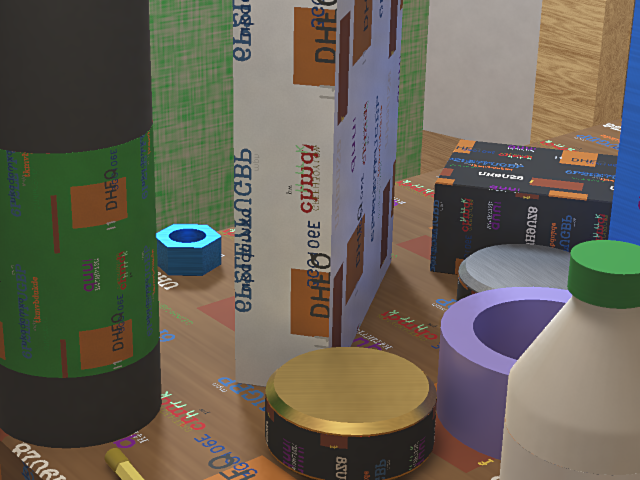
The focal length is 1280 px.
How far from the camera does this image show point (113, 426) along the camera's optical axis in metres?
0.644

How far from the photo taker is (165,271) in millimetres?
837

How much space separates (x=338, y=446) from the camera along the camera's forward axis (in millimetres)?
602

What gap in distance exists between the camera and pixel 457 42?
12.730 ft

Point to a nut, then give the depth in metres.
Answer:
(188, 250), 0.828 metres

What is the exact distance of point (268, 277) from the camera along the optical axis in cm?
67.5

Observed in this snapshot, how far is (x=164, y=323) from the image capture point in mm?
771

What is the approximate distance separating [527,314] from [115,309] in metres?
0.227

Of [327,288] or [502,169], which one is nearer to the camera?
[327,288]

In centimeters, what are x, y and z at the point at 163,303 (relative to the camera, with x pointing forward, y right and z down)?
(79.6, -9.7, 3.9)

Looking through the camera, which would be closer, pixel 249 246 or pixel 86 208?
pixel 86 208

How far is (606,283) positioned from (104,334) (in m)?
0.276

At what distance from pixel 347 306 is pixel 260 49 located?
0.167 m

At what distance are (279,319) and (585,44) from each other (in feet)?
9.308

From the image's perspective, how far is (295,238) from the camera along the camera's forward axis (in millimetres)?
663

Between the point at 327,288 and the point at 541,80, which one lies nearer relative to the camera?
the point at 327,288

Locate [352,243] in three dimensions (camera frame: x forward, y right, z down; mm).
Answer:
(717, 18, 2)

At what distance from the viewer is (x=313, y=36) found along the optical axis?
62.0 cm
